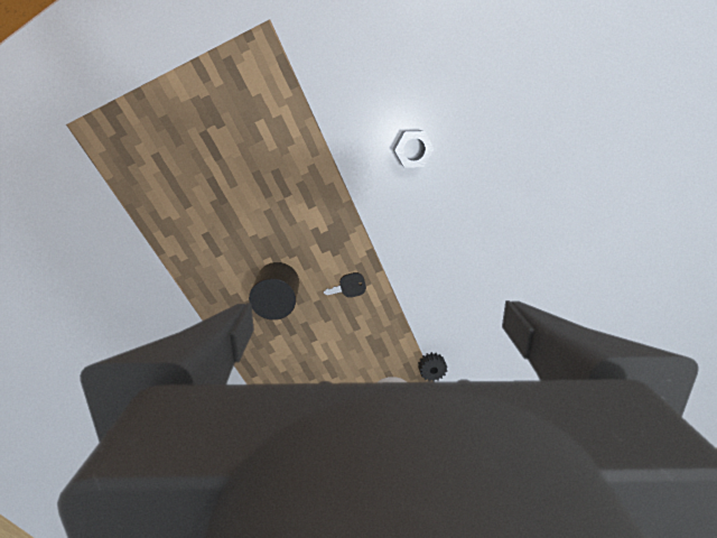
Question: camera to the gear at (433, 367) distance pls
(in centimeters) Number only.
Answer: 47.0

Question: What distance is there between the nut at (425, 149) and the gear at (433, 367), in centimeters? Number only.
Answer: 24.9

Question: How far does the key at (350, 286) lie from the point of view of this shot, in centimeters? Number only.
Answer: 43.5

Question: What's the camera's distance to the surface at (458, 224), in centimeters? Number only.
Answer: 42.0

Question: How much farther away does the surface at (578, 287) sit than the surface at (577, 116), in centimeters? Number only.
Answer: 7.2

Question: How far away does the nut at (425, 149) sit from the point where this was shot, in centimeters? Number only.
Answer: 37.4

